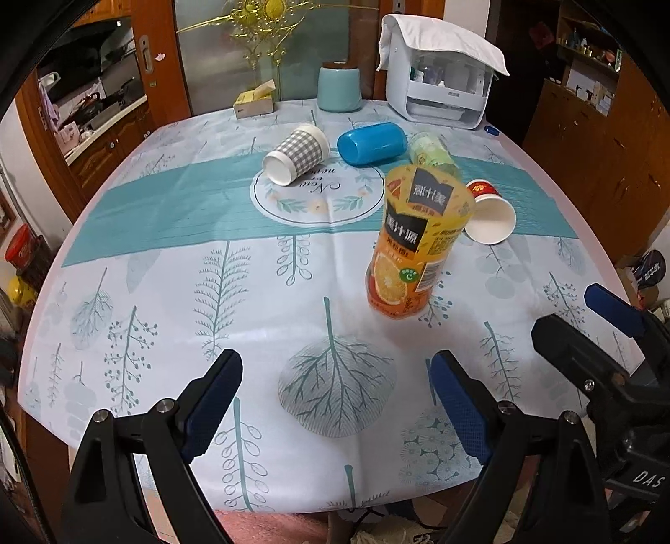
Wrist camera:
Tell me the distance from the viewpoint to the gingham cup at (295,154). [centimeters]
31.7 cm
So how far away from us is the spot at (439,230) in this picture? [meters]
0.144 m
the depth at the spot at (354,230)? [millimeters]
305 mm
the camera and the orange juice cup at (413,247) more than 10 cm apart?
yep
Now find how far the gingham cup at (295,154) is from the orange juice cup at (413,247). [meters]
0.241 m
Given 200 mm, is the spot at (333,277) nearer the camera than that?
nope
